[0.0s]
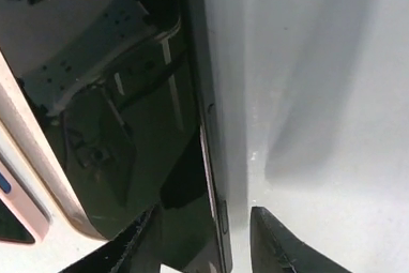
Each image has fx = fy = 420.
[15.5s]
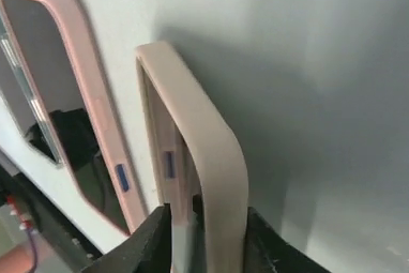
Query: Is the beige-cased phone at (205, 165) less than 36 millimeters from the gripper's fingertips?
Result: no
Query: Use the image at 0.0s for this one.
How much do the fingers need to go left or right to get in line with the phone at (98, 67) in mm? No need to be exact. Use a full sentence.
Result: The lateral offset of the phone at (98, 67) from the gripper fingertips is 32 millimeters to the left.
